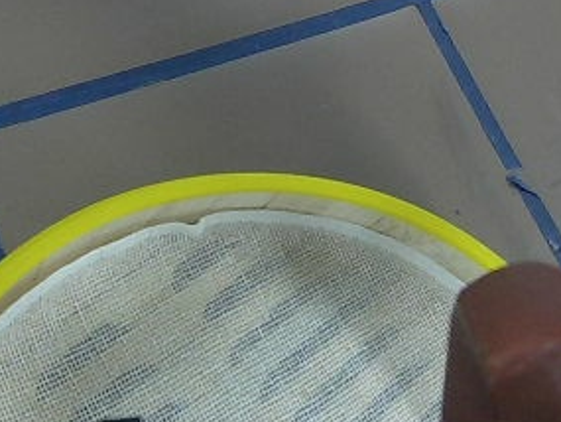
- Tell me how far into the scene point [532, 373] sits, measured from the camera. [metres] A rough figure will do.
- 0.14 m
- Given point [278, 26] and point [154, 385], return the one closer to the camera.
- point [154, 385]
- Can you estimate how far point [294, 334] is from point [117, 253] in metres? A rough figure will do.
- 0.06 m
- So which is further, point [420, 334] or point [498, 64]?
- point [498, 64]
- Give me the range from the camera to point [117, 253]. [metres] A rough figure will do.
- 0.27 m
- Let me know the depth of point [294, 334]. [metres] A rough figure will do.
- 0.29 m
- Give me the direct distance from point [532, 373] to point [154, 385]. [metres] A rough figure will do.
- 0.15 m
